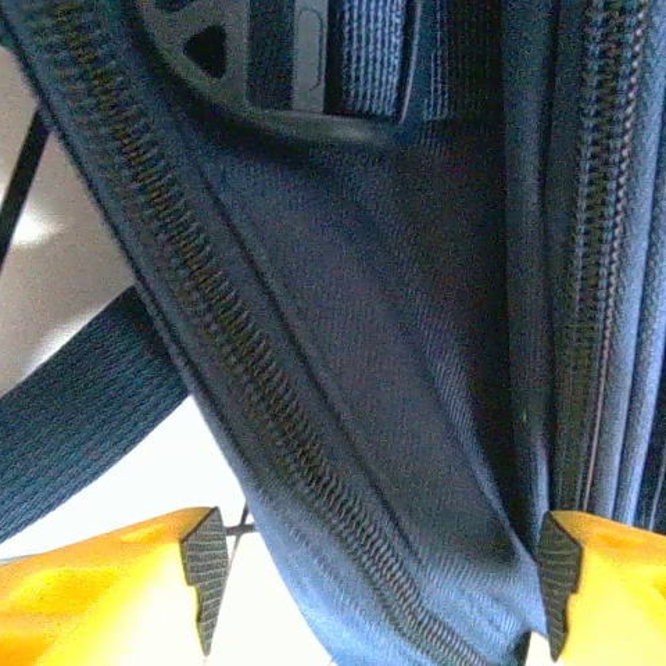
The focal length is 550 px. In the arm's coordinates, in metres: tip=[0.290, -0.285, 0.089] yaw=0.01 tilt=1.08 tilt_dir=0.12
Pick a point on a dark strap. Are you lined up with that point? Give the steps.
Dark strap: pixel (72, 419)
Spot straight below the gripper: (381, 535)
Gap right in the picture: about -0.016 m
Gap up in the picture: about 0.015 m
Picture right, in the arm's axes = (cos(yaw), sin(yaw)) = (cos(0.01), sin(0.01)) = (1.000, 0.010)
Picture up, in the arm's axes = (-sin(yaw), cos(yaw)) = (-0.010, 1.000)
Move = gap right * picture right + gap up * picture up = -0.016 * (1.000, 0.010) + 0.015 * (-0.010, 1.000) = (-0.016, 0.015) m
Target = tip + move = (0.290, -0.285) + (-0.016, 0.015) = (0.274, -0.270) m
Distance to move = sqrt((-0.016)^2 + 0.015^2) = 0.022 m
Lined up (within 0.02 m)? 0.022 >= 0.02, so no
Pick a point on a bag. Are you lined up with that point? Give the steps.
Bag: pixel (605, 239)
Spot straight below the gripper: (381, 535)
Gap right in the picture: about 0.021 m
Gap up in the picture: about 0.050 m
Picture right, in the arm's axes = (cos(yaw), sin(yaw)) = (cos(0.01), sin(0.01)) = (1.000, 0.010)
Picture up, in the arm's axes = (-sin(yaw), cos(yaw)) = (-0.010, 1.000)
Move = gap right * picture right + gap up * picture up = 0.021 * (1.000, 0.010) + 0.050 * (-0.010, 1.000) = (0.021, 0.050) m
Target = tip + move = (0.290, -0.285) + (0.021, 0.050) = (0.311, -0.235) m
Distance to move = sqrt(0.021^2 + 0.050^2) = 0.054 m
Lined up (within 0.02 m)? 0.054 >= 0.02, so no
